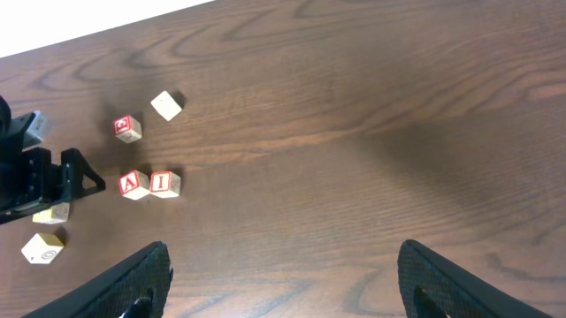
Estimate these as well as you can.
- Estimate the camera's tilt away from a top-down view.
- 22°
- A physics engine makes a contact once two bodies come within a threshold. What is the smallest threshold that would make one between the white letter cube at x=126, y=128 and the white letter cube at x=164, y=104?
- 1.5in
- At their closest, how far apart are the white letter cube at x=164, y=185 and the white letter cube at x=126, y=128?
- 3.6in
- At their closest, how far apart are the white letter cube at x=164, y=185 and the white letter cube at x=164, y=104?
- 3.9in
